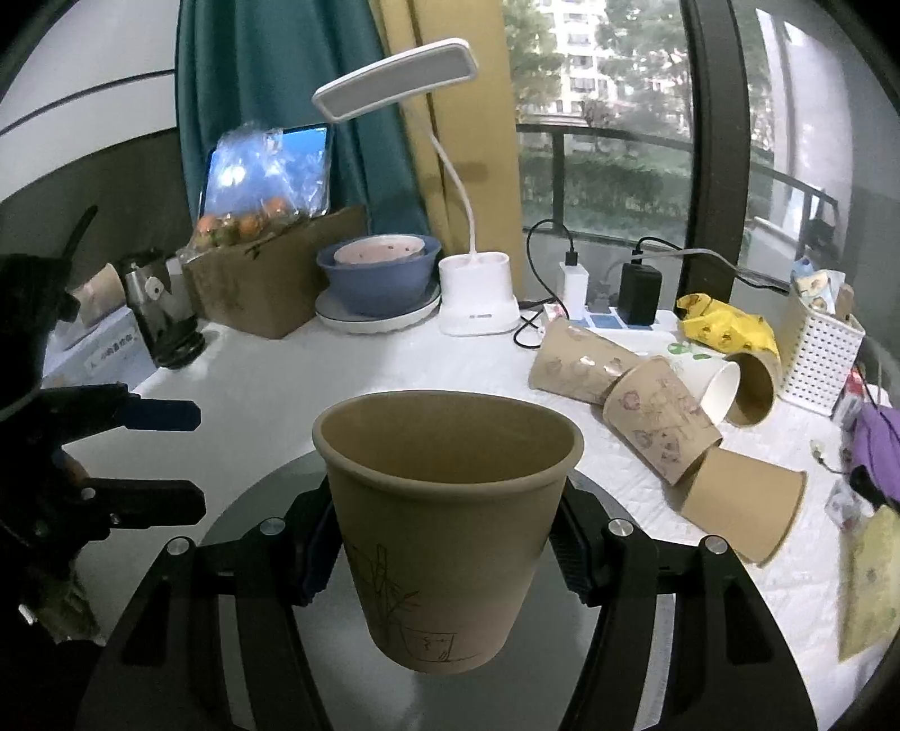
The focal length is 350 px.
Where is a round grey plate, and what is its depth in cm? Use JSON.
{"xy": [237, 518], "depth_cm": 20.5}
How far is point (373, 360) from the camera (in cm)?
37.5
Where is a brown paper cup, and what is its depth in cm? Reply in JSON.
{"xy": [448, 523], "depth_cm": 5.9}
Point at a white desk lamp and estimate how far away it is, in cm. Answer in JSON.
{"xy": [478, 298], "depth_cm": 42.7}
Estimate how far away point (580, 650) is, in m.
0.13
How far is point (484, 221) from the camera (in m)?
0.41
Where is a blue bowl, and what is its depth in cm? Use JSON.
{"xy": [377, 276], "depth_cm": 38.1}
